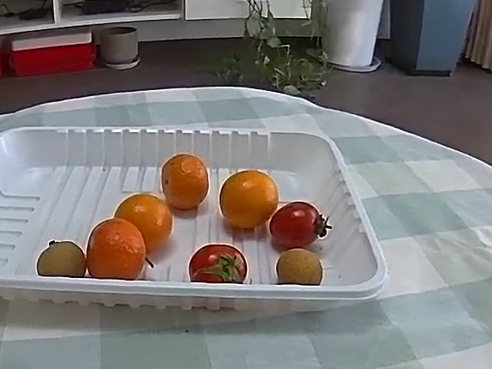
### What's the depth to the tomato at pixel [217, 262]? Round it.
In this image, the depth of the tomato at pixel [217, 262] is roughly 28 cm.

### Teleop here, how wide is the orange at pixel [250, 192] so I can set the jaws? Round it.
The real width of the orange at pixel [250, 192] is roughly 4 cm.

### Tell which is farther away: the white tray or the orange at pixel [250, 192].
Between the white tray and the orange at pixel [250, 192], the more distant from the lens is the white tray.

